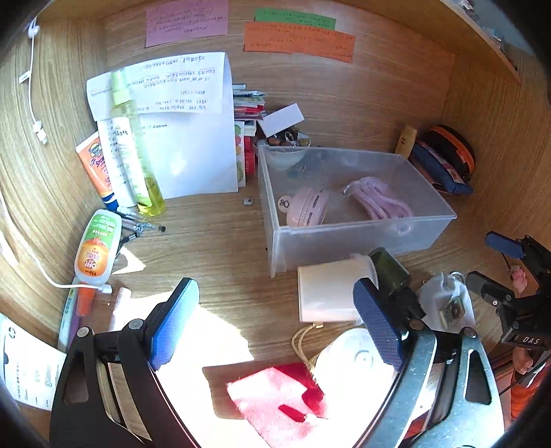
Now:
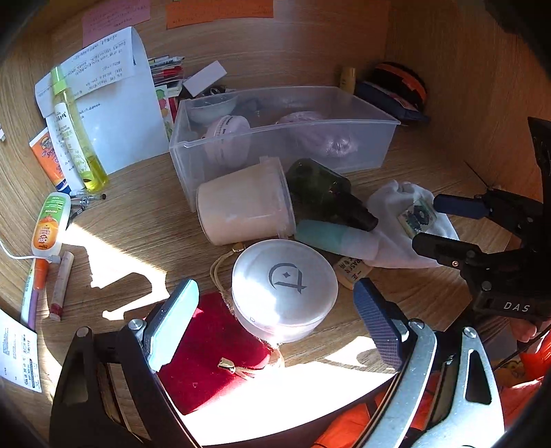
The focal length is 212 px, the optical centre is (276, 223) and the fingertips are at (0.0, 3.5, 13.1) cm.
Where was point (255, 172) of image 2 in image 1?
[351, 268]
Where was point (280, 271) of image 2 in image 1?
[361, 356]
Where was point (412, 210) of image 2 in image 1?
[450, 307]
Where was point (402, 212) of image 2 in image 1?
[443, 307]
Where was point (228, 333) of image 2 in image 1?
[309, 395]
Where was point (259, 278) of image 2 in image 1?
[348, 362]
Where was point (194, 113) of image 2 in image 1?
[270, 159]
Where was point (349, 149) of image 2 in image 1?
[408, 230]
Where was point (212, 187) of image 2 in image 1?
[312, 275]
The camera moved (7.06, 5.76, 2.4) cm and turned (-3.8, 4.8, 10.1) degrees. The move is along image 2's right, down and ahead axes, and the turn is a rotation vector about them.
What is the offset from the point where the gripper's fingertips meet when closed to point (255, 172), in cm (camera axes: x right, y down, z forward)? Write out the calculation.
In image 1: (351, 268)
Lens distortion: too large to triangulate
Depth by eye ~ 14.6 cm
Right of the camera = (x - centre x) * depth / focal length = (255 - 276) * 14.6 / 212 = -1.4 cm
Down from the camera = (y - centre y) * depth / focal length = (172 - 223) * 14.6 / 212 = -3.5 cm
Offset = (right, down, depth) - fingertips = (-1.4, -3.5, 14.6) - (0.0, 3.5, 13.1) = (-1.4, -7.0, 1.5) cm
Between the fingers? no
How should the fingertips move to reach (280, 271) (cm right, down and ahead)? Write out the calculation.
In image 1: (361, 356)
Lens distortion: too large to triangulate
Depth by eye ~ 12.4 cm
Right of the camera = (x - centre x) * depth / focal length = (280 - 276) * 12.4 / 212 = 0.2 cm
Down from the camera = (y - centre y) * depth / focal length = (271 - 223) * 12.4 / 212 = 2.8 cm
Offset = (right, down, depth) - fingertips = (0.2, 2.8, 12.4) - (0.0, 3.5, 13.1) = (0.2, -0.7, -0.7) cm
Between the fingers? yes
